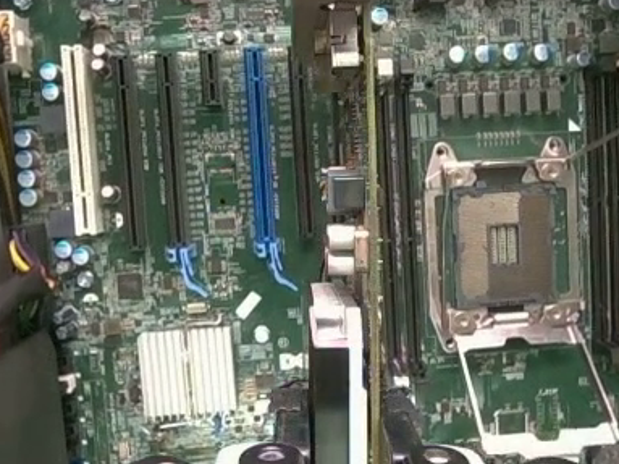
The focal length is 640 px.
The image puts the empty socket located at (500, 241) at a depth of 12.3 inches.
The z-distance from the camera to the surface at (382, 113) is 11.8 inches.
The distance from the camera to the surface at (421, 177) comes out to 12.1 inches.
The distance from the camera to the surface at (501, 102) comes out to 12.0 inches.
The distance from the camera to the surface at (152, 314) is 12.0 inches.
